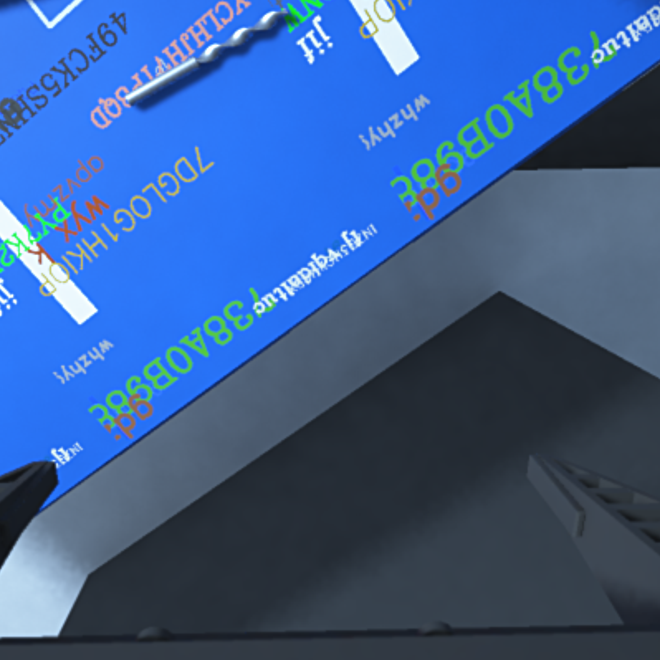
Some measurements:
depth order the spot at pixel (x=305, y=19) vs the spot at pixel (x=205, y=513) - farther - the spot at pixel (x=205, y=513)
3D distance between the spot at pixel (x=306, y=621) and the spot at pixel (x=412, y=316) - 0.569 meters
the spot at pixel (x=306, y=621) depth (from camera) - 0.601 meters
